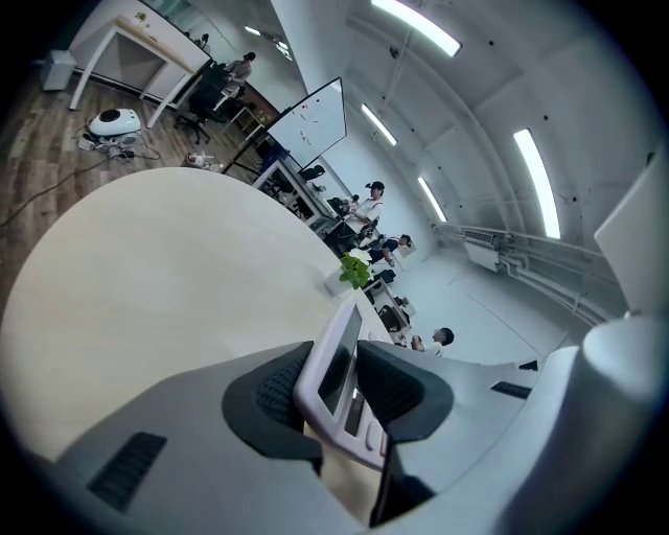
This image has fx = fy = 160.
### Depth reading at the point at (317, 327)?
It's 30.3 cm away.

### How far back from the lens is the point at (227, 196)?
Roughly 30.5 cm from the viewpoint.

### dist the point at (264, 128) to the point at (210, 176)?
About 150.8 cm.

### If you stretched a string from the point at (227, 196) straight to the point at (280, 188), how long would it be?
Approximately 295.3 cm.

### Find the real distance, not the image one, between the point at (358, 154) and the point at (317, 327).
556.0 cm

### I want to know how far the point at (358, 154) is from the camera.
Its depth is about 436.7 cm.

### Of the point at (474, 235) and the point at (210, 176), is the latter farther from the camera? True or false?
False.

